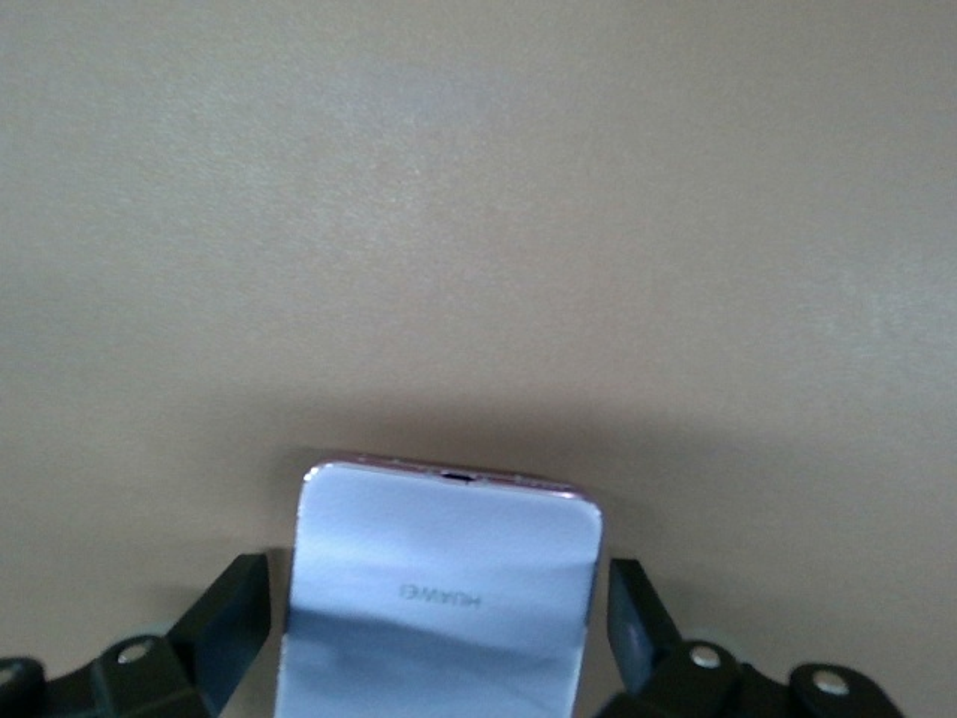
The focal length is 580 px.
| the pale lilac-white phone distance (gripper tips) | 1.0 inches |
